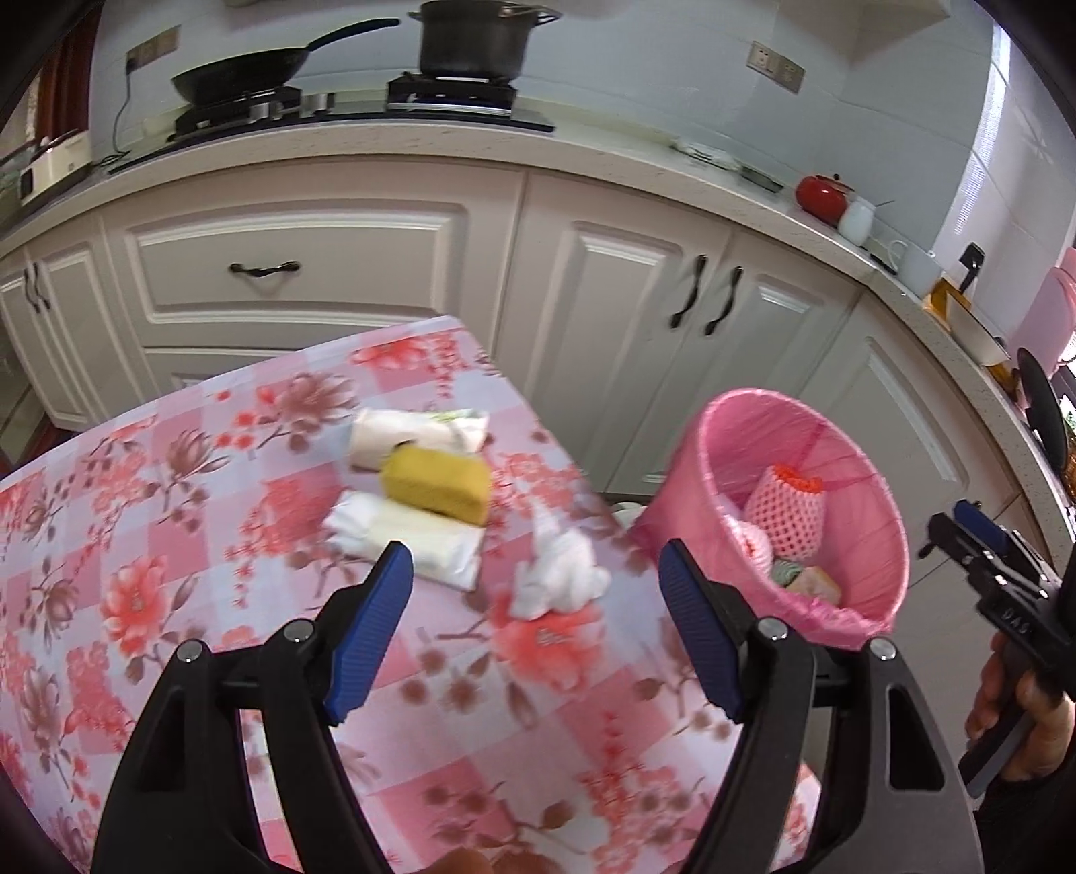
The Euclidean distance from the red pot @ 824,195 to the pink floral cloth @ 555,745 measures 109.4 centimetres.
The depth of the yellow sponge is 23.6 centimetres.
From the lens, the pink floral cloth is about 18.9 centimetres away.
